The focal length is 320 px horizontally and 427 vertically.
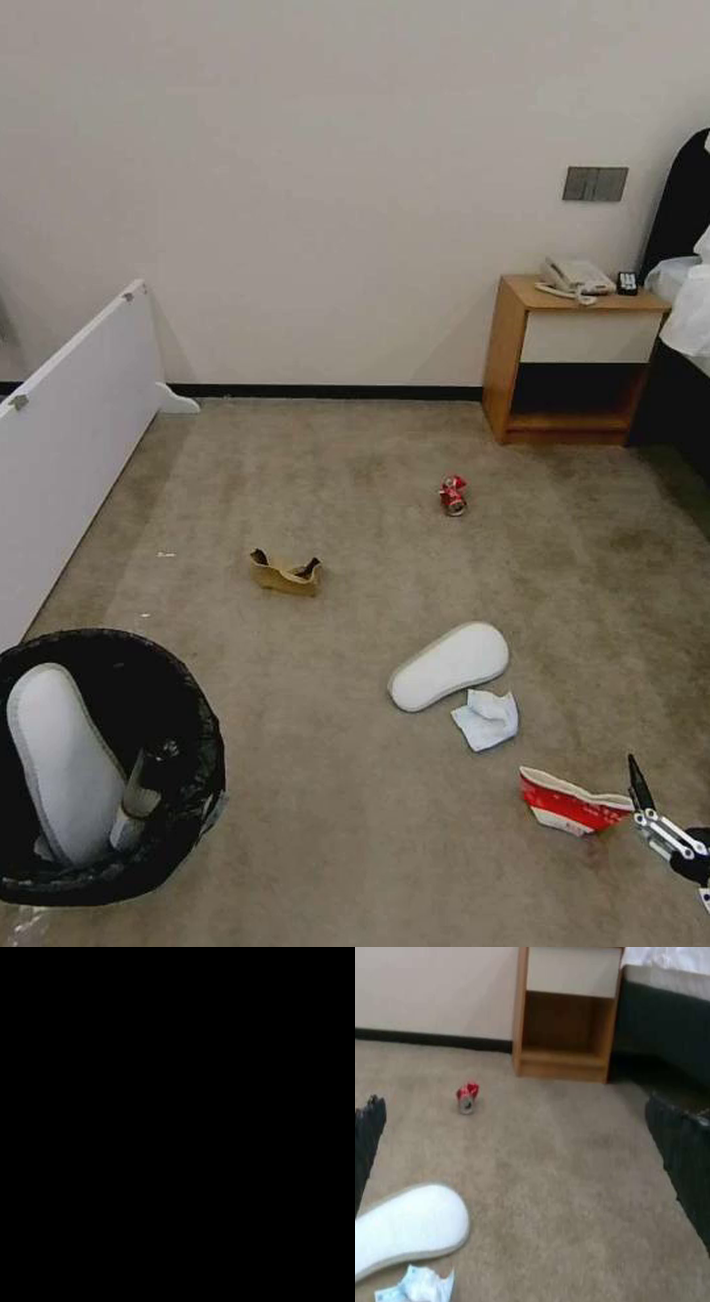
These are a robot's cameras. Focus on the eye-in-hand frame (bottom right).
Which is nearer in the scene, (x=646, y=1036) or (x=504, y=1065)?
(x=646, y=1036)

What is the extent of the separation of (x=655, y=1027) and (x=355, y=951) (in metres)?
1.359

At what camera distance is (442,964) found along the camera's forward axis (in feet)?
4.964

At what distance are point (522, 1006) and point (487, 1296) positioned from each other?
98.7 centimetres

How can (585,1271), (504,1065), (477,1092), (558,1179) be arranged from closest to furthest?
(585,1271) < (558,1179) < (477,1092) < (504,1065)

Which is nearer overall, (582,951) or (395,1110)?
(395,1110)

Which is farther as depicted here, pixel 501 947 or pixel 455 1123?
pixel 501 947

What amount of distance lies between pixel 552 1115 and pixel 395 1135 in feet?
1.700

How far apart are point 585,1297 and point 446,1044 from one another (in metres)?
1.316

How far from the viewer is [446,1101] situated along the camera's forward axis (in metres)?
1.090

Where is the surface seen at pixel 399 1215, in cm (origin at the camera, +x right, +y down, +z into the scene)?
(-23.5, 12.0, 54.5)

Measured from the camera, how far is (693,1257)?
26.20 inches

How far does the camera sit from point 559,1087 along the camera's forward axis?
135.0 centimetres

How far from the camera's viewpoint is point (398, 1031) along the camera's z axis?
5.189 ft

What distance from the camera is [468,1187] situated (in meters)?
0.736

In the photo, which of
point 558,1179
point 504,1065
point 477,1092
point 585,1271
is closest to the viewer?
point 585,1271

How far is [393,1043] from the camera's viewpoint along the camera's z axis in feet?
5.156

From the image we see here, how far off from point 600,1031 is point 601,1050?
0.214ft

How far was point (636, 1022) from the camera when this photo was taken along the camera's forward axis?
1266 millimetres

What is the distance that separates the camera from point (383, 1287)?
49.2cm

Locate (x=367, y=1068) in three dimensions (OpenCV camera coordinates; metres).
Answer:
(-0.689, -0.176, 1.257)

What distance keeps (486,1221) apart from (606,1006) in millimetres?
1023

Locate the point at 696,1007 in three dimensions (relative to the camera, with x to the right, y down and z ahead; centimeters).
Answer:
(44.6, -24.2, 93.4)
